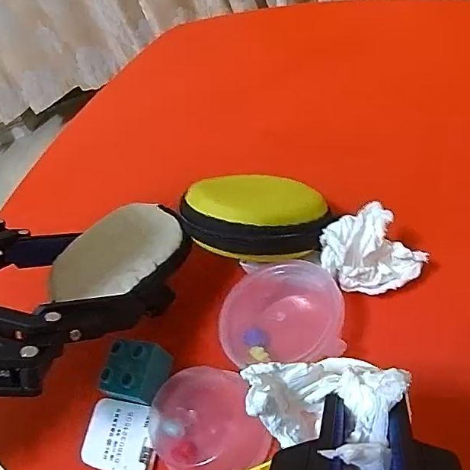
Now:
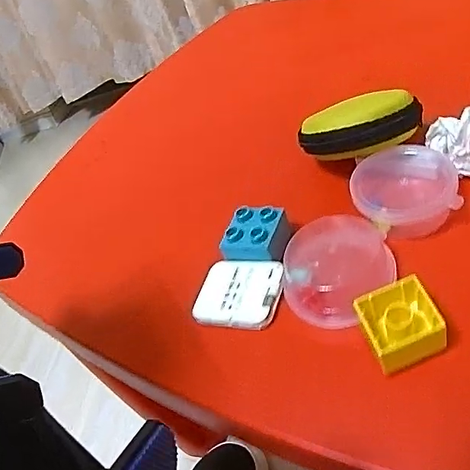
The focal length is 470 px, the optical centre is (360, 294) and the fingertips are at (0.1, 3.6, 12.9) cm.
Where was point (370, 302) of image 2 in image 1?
out of view
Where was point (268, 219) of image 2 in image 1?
[141, 361]
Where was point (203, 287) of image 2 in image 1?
[88, 428]
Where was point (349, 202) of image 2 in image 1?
[219, 343]
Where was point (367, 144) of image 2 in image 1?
[251, 251]
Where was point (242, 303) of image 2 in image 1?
[122, 454]
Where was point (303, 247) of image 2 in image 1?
[174, 399]
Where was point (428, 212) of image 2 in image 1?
[305, 357]
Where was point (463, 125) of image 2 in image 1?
[356, 234]
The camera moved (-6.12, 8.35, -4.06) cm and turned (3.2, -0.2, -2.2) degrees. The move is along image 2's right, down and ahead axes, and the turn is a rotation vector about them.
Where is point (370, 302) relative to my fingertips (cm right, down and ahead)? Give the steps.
Same point in image 1: out of view, so can't triangulate
Estimated depth ~ 21.2 cm
Right of the camera = (x - centre x) * depth / focal length = (370 - 360) * 21.2 / 470 = 0.5 cm
Down from the camera = (y - centre y) * depth / focal length = (302 - 294) * 21.2 / 470 = 0.4 cm
Offset = (right, down, depth) - fingertips = (0.5, 0.4, 21.2) - (0.1, 3.6, 12.9) = (0.4, -3.2, 8.3) cm
Between the fingers? no
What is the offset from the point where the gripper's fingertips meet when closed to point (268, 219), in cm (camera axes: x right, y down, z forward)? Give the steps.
Same point in image 1: (141, 361)
Lens distortion: noticeable, but triangulation still works here
Corrected for the turn = (141, 361) rotated by (-3.2, 0.2, 2.2) degrees = (138, 379)
Shift in y = 379 - 219 = 160 px
Pixels from centre = 379 - 294 = 85 px
Depth = (focal length * move down - pixels from centre * move ahead) / shift = (470 * 8.35 - 85 * (-4.06)) / 160 = (3924.5 - (-345.1)) / 160 = 4269.6 / 160 = 26.7 cm
Right of the camera = (x - centre x) * depth / focal length = (268 - 360) * 26.7 / 470 = -5.2 cm
Down from the camera = (y - centre y) * depth / focal length = (219 - 294) * 26.7 / 470 = -4.3 cm
Offset = (right, down, depth) - fingertips = (-5.2, -4.3, 26.7) - (0.1, 3.6, 12.9) = (-5.3, -7.9, 13.8) cm
Between the fingers? no
